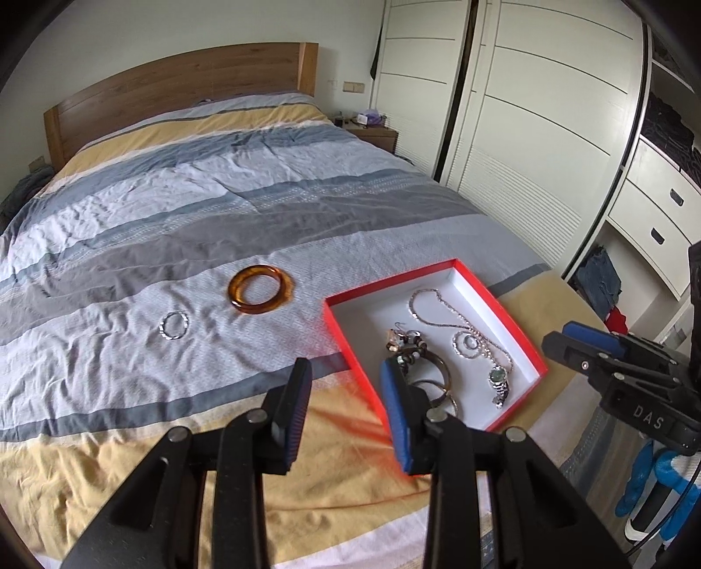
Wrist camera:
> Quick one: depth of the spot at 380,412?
228 mm
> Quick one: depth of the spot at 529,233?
1001 mm
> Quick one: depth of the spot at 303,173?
613 mm
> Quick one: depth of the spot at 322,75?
1382 mm
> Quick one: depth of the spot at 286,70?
1209 mm
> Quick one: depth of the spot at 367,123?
1553 mm
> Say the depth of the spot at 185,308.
298 mm
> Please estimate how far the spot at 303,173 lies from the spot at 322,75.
1423 mm
